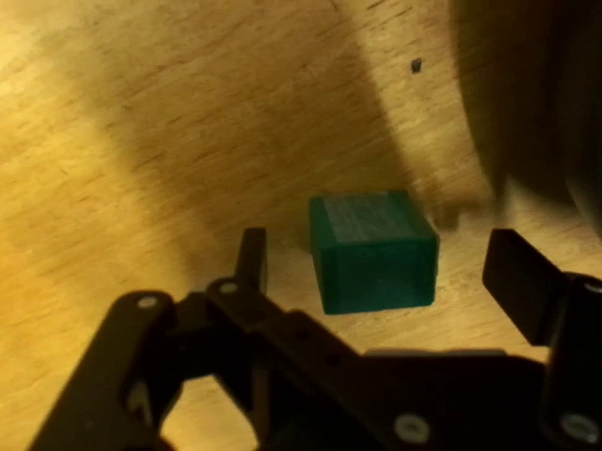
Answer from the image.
Is the green block located at 377,275 nearer than 300mm to the camera or not?
Answer:
Yes.
From this vantage point, how far off is the spot at pixel 324,368? A rough figure will do.
Answer:
82mm.
I'm wondering how far the spot at pixel 324,368 is from the spot at pixel 333,24. A rough figure will do.
Answer:
128mm.
Identify the one closer to the camera: the spot at pixel 594,282 or the spot at pixel 41,214.
Answer:
The spot at pixel 594,282.
What distance separates the spot at pixel 274,430 from the camera? A rough figure will do.
Answer:
100mm.
How far into the scene is the spot at pixel 333,24, counting from the camera? A rough figure will do.
Answer:
165mm.
How far is the spot at pixel 293,196 from where the picture was taken? A rough figure will do.
Answer:
191mm.
What's the length of the vector from the spot at pixel 594,282 to the green block located at 377,275? A rough figure will do.
Answer:
59mm.
